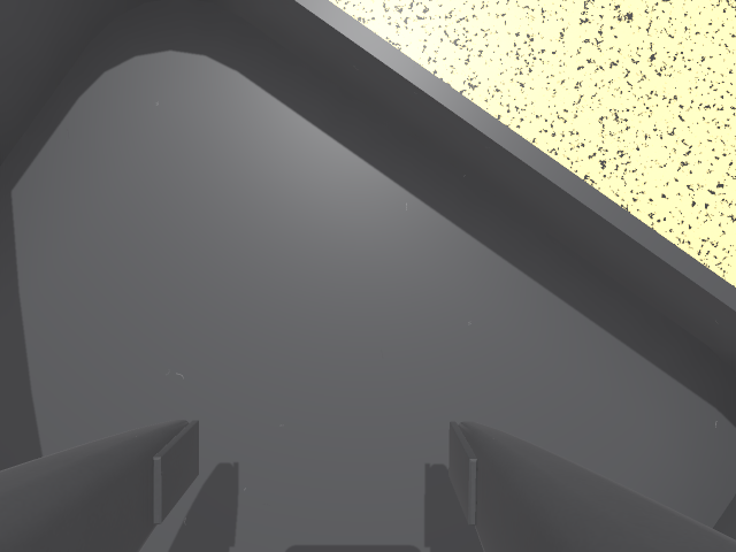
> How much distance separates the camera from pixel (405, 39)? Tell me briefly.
Approximately 18.6 cm.
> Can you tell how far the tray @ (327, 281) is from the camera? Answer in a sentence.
It's roughly 18.2 cm from the lens.
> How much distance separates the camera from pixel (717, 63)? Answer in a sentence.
I'd estimate 18.8 cm.
